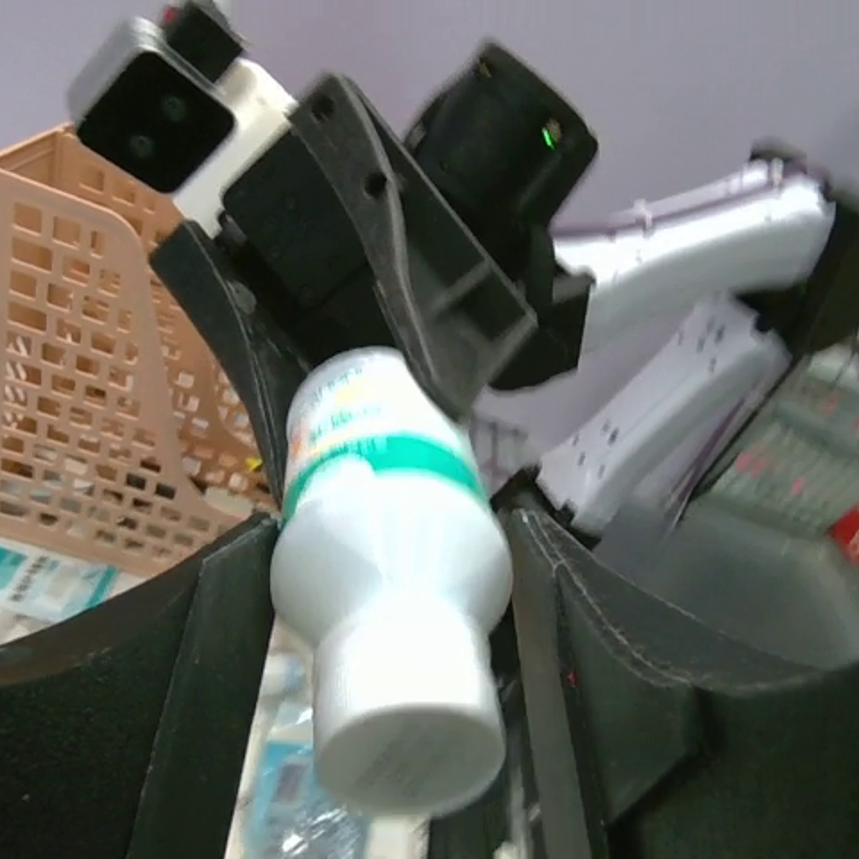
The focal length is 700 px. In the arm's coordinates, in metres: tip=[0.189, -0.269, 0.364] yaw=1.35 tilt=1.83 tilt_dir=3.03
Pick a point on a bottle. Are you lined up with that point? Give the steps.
Bottle: pixel (385, 557)
Going straight down, the gripper lands at: (393, 526)
Offset right in the picture ≈ -0.007 m
Offset up in the picture ≈ -0.029 m
Picture right, in the arm's axes = (cos(yaw), sin(yaw)) = (cos(1.35), sin(1.35)) = (0.219, 0.976)
Picture up, in the arm's axes = (-sin(yaw), cos(yaw)) = (-0.976, 0.219)
Move = offset right * picture right + offset up * picture up = -0.007 * (0.219, 0.976) + (-0.029) * (-0.976, 0.219) = (0.027, -0.013) m
Goal = tip + move = (0.189, -0.269) + (0.027, -0.013) = (0.216, -0.282) m
Distance to move = sqrt(0.027^2 + (-0.013)^2) = 0.030 m
Lined up (within 0.02 m)? 0.030 >= 0.02, so no
